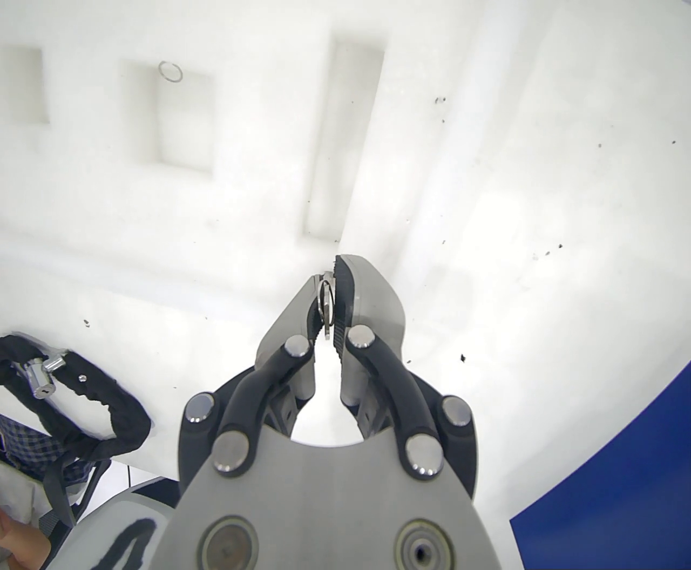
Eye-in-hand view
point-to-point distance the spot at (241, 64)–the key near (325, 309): 12.0 centimetres
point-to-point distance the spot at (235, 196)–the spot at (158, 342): 17.9 centimetres
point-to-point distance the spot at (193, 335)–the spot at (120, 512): 44.8 centimetres
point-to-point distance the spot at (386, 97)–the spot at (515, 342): 19.3 centimetres
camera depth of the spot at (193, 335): 22.8 centimetres
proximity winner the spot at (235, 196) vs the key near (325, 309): the key near (325, 309)
